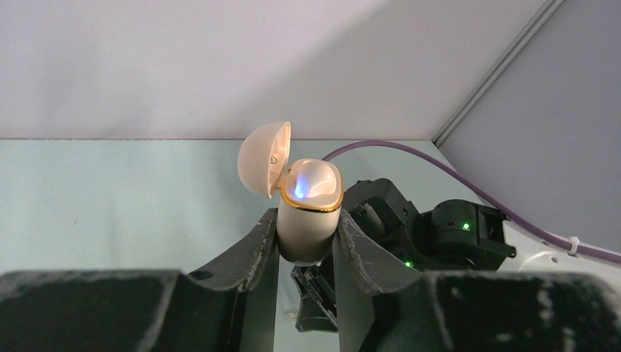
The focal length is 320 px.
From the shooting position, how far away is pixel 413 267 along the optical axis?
0.315 meters

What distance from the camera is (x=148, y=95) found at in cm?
54.8

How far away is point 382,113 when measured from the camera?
2.775 ft

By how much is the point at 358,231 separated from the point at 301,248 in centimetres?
2.1

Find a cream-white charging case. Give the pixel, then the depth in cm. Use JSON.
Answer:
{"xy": [307, 220], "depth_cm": 10.6}

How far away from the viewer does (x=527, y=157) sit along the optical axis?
0.843 m

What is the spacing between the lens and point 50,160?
503 mm

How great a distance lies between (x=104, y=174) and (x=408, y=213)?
0.490m

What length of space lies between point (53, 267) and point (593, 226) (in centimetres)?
105.1

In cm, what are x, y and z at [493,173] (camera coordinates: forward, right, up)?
(92.3, 53.2, 0.9)

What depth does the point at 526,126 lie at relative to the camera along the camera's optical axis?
2.761ft

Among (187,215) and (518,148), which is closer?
(187,215)

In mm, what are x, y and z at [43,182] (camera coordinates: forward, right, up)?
(477, -412, -9)

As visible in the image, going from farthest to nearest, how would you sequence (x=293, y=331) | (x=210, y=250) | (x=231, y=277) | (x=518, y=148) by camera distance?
(x=518, y=148), (x=210, y=250), (x=293, y=331), (x=231, y=277)

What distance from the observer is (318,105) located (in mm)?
729

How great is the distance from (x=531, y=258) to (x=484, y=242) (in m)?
0.043

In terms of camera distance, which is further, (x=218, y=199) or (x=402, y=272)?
(x=218, y=199)

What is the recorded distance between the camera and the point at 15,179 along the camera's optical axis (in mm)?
465
